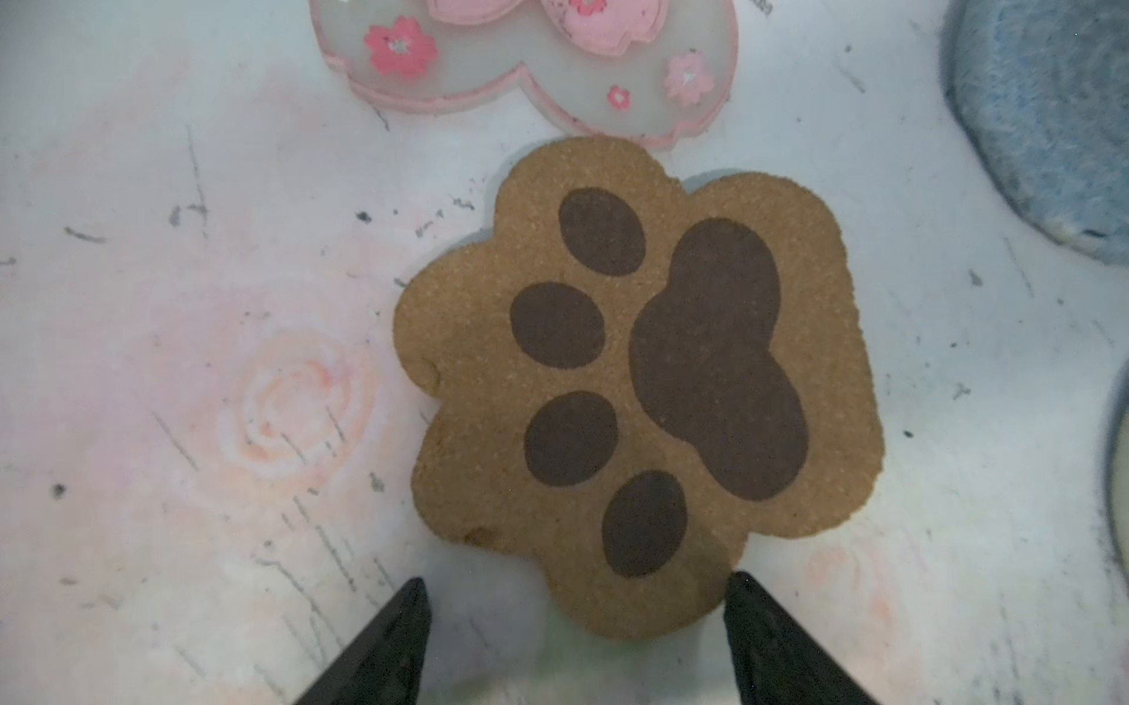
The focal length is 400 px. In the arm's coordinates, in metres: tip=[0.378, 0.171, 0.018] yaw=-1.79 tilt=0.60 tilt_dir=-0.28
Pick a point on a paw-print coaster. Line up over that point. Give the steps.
Paw-print coaster: pixel (637, 348)
Going straight down, the gripper lands at: (570, 586)
Offset right in the image: about 0.017 m
Offset up in the image: about 0.055 m
Image right, in the arm's axes = (cos(yaw), sin(yaw)) = (cos(-1.79), sin(-1.79)) = (-0.217, -0.976)
Image up, in the arm's axes = (-sin(yaw), cos(yaw)) = (0.976, -0.217)
Move = offset right * image right + offset up * image up = 0.017 * (-0.217, -0.976) + 0.055 * (0.976, -0.217) = (0.050, -0.029) m
Target = tip + move = (0.378, 0.171) + (0.050, -0.029) = (0.428, 0.142) m
Distance to move = sqrt(0.050^2 + (-0.029)^2) = 0.058 m
Lined up before the move (within 0.02 m)? 0.058 >= 0.02, so no
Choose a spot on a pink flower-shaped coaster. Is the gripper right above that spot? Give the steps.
Pink flower-shaped coaster: pixel (621, 67)
Going straight down, the gripper lands at: (570, 586)
Offset right in the image: about 0.015 m
Offset up in the image: about 0.135 m
Image right, in the arm's axes = (cos(yaw), sin(yaw)) = (cos(-1.79), sin(-1.79)) = (-0.217, -0.976)
Image up, in the arm's axes = (-sin(yaw), cos(yaw)) = (0.976, -0.217)
Move = offset right * image right + offset up * image up = 0.015 * (-0.217, -0.976) + 0.135 * (0.976, -0.217) = (0.129, -0.044) m
Target = tip + move = (0.378, 0.171) + (0.129, -0.044) = (0.507, 0.127) m
Distance to move = sqrt(0.129^2 + (-0.044)^2) = 0.136 m
Lined up (within 0.02 m)? 0.136 >= 0.02, so no
